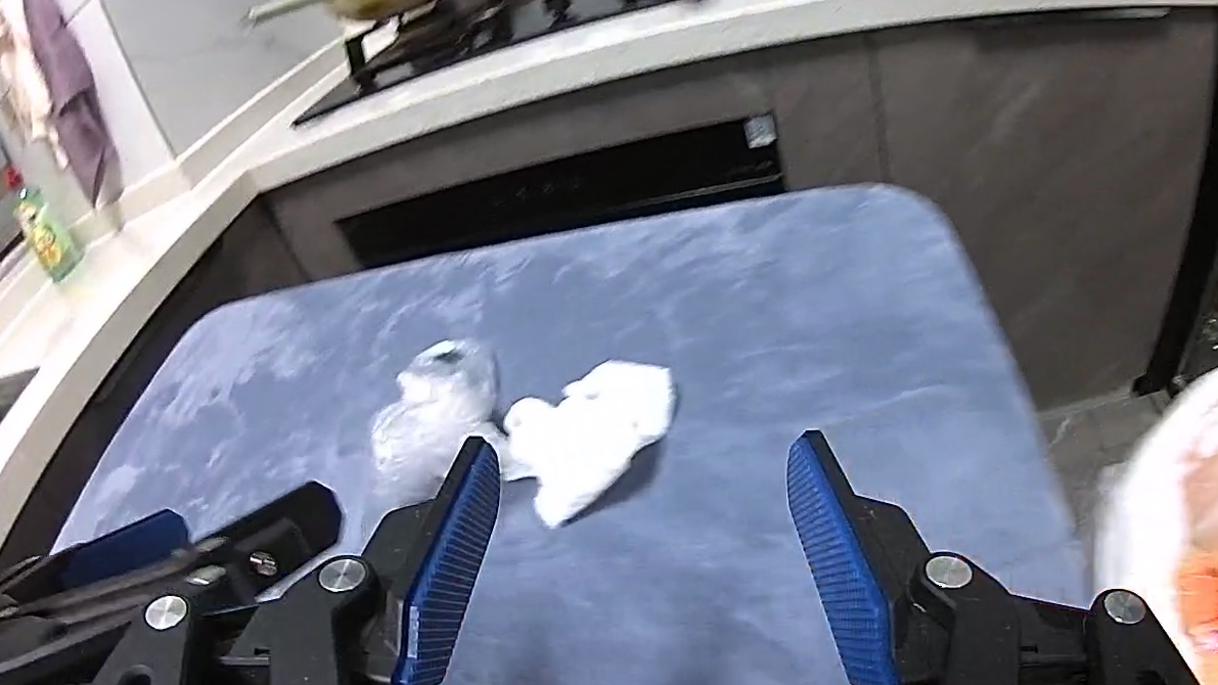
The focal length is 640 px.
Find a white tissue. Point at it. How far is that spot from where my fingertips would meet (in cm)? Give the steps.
Where the fingertips would meet: pixel (648, 468), depth ≈ 12.9 cm
White tissue: pixel (579, 444), depth ≈ 27.7 cm
Forward = object depth - fingertip depth = 27.7 - 12.9 = 14.8 cm
Right of the fingertips ≈ -2.9 cm
Down from the fingertips ≈ 3.0 cm
Straight-line distance = √(forward² + right² + down²) = √(14.8² + (-2.9)² + 3.0²) = 15.4 cm
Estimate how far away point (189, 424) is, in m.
0.409
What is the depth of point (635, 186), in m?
0.747
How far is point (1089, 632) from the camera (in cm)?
6.0
